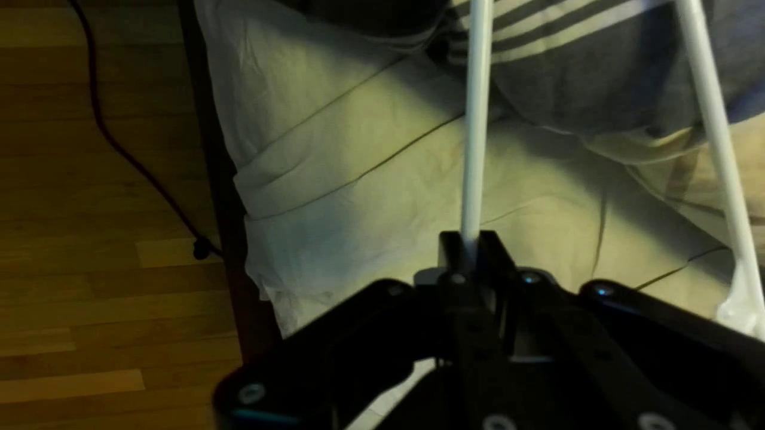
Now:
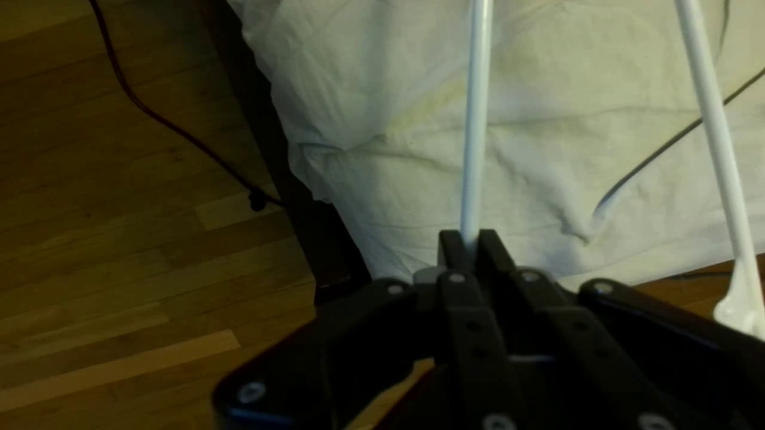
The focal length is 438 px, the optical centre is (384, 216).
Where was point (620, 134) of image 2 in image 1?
hidden
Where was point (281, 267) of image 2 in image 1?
[208, 316]
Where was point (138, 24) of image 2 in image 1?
[128, 66]
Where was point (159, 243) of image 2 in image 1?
[88, 270]
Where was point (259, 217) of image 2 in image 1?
[198, 264]
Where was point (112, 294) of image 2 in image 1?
[20, 312]
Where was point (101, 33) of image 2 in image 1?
[88, 65]
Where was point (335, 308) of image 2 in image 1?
on the gripper
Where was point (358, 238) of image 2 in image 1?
hidden
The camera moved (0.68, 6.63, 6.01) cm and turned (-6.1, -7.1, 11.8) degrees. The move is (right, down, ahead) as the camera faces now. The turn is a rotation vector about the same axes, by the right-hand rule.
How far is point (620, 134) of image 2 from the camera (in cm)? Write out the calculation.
Same point in image 1: hidden, so can't triangulate
Depth ≈ 26.2 cm
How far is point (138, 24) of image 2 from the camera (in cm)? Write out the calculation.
Same point in image 1: (128, 66)
Lens distortion: small
With the camera's turn undone = (128, 66) rotated by (6.1, 7.1, -11.8) degrees = (160, 73)
Disparity in y = 73 − 24 = 49 px
Pixels from centre = 73 − 216 = -143 px
Depth = (focal length × move down − pixels from centre × move ahead) / disparity = (438 × 6.63 − (-143) × 6.01) / 49 = (2903.94 − (-859.43)) / 49 = 3763.37 / 49 = 76.8 cm
